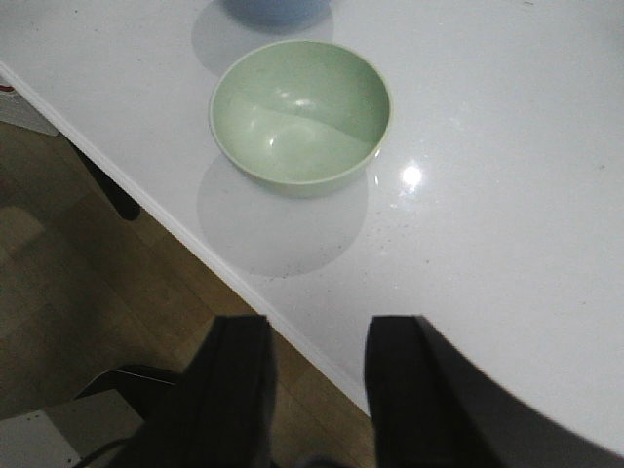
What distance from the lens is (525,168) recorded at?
0.392 meters

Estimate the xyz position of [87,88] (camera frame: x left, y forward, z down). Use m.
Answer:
(0.200, 0.438, -0.122)

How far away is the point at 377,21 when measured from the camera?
0.469m

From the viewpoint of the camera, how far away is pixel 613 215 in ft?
1.217

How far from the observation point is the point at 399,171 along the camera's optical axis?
0.393 m

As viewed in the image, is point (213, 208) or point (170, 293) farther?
point (170, 293)

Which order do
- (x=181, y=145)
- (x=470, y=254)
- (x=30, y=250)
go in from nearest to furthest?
(x=470, y=254)
(x=181, y=145)
(x=30, y=250)

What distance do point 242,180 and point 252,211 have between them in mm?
30

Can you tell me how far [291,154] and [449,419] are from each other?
13.30 inches

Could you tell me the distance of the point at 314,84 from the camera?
40.3cm

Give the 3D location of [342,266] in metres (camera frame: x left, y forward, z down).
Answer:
(-0.025, 0.357, 0.033)

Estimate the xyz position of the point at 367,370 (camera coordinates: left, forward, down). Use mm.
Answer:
(-12, 103, 31)

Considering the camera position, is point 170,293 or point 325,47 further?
point 170,293

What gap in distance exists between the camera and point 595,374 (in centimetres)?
32.0

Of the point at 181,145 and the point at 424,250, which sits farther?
the point at 181,145

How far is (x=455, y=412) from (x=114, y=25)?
500 millimetres

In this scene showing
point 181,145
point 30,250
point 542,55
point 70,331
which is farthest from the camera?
point 30,250

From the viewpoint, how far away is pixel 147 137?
41.3 centimetres

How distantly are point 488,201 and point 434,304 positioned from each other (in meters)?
0.098

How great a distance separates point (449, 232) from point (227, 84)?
0.666 ft

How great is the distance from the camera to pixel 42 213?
127.7 centimetres

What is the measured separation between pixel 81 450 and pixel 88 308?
563 mm

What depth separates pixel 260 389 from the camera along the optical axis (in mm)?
86
